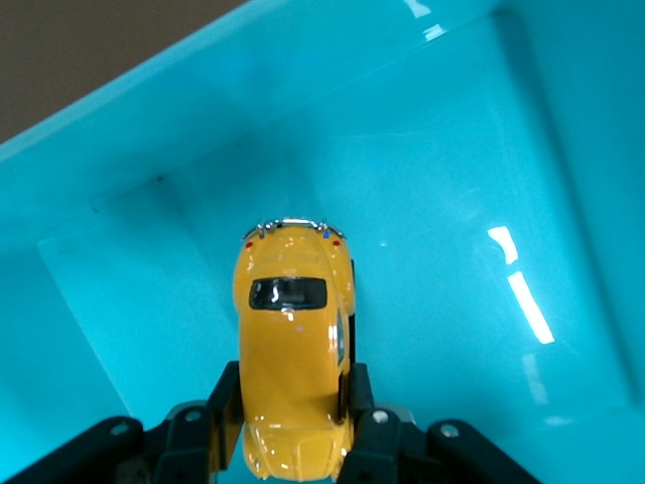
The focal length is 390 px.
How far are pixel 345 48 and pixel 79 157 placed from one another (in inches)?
4.37

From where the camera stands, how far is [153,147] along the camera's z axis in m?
0.171

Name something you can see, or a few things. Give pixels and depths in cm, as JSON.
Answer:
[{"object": "car", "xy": [293, 323], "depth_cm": 13.4}]

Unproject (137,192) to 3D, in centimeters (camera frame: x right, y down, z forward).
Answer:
(-10.8, -3.0, 22.3)

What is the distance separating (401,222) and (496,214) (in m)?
0.049

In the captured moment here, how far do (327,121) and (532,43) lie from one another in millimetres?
103

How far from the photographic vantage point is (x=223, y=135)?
0.198 meters

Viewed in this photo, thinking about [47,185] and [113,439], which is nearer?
[113,439]

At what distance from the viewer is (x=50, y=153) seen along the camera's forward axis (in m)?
0.134

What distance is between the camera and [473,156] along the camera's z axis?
7.77 inches

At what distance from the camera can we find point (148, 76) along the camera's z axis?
4.37 inches

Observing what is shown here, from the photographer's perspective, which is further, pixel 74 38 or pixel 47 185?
pixel 74 38

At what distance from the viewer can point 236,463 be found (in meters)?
0.254

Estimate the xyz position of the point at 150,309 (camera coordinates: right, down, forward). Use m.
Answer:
(-0.107, 0.040, 0.238)

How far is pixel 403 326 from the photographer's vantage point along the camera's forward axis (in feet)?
0.729

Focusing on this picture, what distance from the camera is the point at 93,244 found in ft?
0.764

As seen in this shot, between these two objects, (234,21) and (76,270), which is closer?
(234,21)

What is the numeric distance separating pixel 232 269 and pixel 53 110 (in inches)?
5.32
